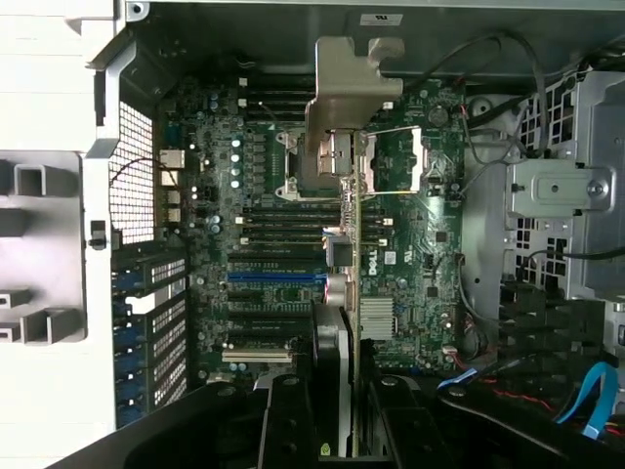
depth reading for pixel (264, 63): 375 mm
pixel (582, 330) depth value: 327 mm
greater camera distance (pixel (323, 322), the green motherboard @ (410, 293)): The green motherboard @ (410, 293)
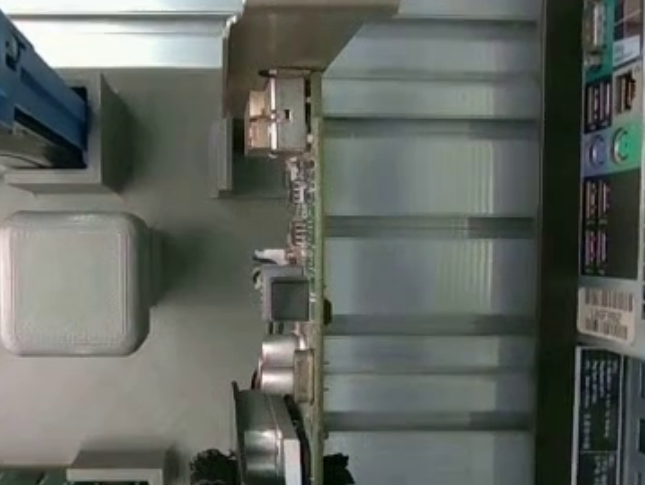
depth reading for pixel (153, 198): 275 mm
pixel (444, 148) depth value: 293 mm
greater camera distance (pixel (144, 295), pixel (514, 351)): Pixel (514, 351)
